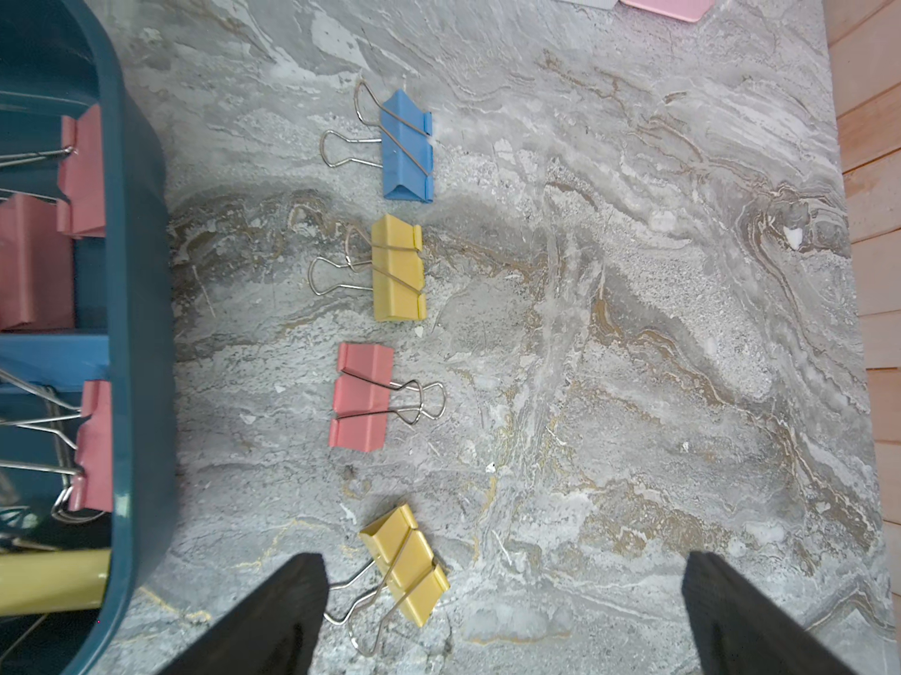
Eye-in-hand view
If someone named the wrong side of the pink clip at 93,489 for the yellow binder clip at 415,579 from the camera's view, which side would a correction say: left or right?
right
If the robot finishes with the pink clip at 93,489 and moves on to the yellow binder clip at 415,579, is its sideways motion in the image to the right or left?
right
